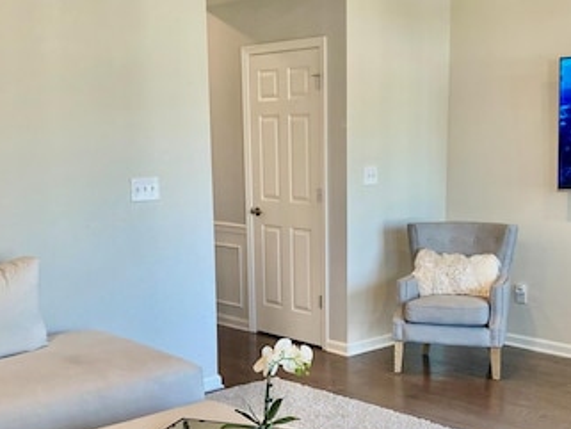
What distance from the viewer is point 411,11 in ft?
17.9

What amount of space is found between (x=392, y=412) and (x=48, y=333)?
1.73 m

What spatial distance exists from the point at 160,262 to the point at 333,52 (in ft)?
6.02

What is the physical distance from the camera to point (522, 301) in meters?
5.41

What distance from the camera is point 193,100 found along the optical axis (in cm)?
440

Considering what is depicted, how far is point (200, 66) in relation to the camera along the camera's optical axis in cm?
441

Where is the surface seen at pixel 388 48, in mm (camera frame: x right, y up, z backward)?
(668, 1060, -5363)

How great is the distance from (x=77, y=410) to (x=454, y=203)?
11.3ft

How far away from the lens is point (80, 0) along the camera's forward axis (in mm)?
3983

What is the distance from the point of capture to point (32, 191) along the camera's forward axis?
3.88 m

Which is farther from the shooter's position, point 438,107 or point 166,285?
point 438,107

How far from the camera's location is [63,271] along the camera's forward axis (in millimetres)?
3987

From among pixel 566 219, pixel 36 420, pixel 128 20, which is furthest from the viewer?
pixel 566 219

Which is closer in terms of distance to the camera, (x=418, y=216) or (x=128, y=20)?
(x=128, y=20)

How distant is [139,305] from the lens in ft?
14.0

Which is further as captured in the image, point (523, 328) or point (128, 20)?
point (523, 328)

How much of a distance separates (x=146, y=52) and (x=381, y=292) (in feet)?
7.45

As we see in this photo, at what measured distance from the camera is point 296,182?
5.62m

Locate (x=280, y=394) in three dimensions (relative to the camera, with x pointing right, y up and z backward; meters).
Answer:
(-0.03, -0.98, -4.44)

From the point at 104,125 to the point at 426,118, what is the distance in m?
2.42

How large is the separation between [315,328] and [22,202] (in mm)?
2381

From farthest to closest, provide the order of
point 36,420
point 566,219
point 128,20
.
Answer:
point 566,219
point 128,20
point 36,420

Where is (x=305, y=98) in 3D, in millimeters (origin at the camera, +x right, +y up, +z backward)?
(133, 757, -5490)
